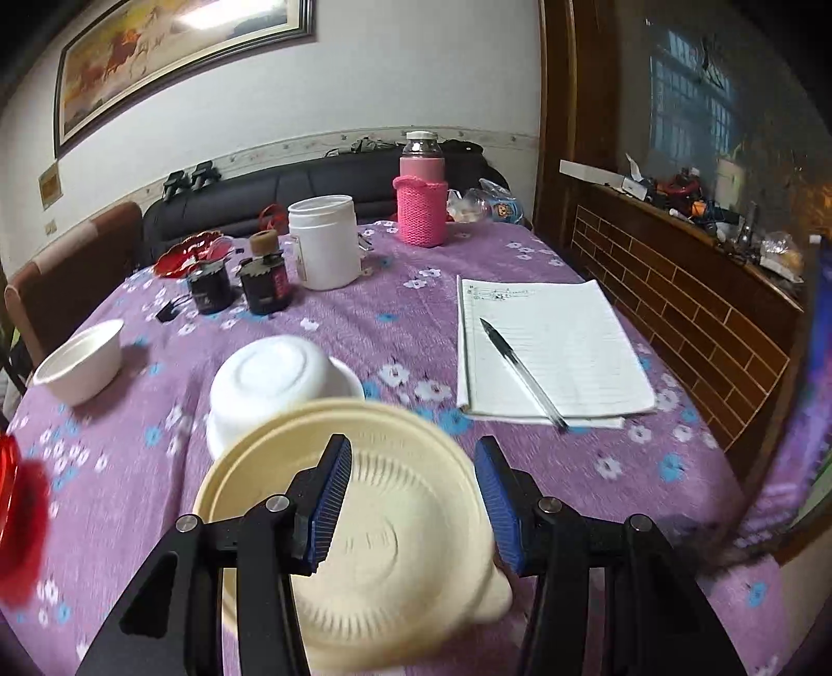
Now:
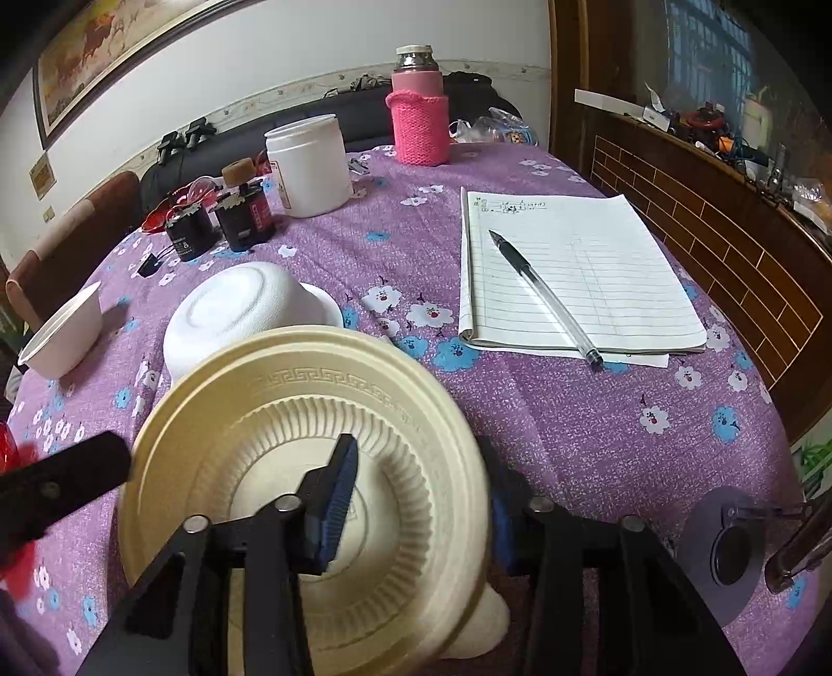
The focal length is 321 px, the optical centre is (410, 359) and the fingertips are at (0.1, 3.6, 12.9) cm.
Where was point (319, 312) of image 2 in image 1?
[346, 385]
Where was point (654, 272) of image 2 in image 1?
[616, 350]
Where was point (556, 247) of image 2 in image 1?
[535, 331]
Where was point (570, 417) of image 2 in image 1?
[540, 467]
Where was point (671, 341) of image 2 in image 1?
[625, 407]
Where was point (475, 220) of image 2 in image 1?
[468, 307]
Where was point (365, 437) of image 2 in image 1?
[392, 482]
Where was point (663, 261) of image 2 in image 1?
[624, 339]
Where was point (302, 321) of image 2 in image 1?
[337, 393]
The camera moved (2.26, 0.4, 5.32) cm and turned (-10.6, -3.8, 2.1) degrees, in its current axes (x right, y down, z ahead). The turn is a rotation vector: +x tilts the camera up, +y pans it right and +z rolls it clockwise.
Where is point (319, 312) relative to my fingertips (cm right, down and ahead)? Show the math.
Match in image 1: (346, 385)
Lens distortion: small
With the camera's turn undone = (346, 385) rotated by (10.6, 3.8, -2.1) degrees = (368, 327)
Disparity in x = 368 - 319 = 49 px
Pixels from centre = 368 - 410 = -42 px
Depth = (focal length * move right - pixels from centre * move ahead) / disparity = (321 * 2.26 - (-42) * 5.32) / 49 = (725.46 - (-223.44)) / 49 = 948.9 / 49 = 19.4 cm
Right of the camera ~ -5.7 cm
Down from the camera ~ -2.9 cm
From the fingertips = (right, down, depth) - fingertips = (-5.7, -2.9, 19.4) - (0.1, 3.6, 12.9) = (-5.8, -6.5, 6.5) cm
Between the fingers? no
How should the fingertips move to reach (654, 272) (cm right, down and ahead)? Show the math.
Match in image 1: (616, 350)
Lens distortion: too large to triangulate
Estimated depth ~ 18.5 cm
Right of the camera ~ 18.7 cm
Down from the camera ~ -6.7 cm
From the fingertips = (right, down, depth) - fingertips = (18.7, -6.7, 18.5) - (0.1, 3.6, 12.9) = (18.6, -10.3, 5.6) cm
Between the fingers? no
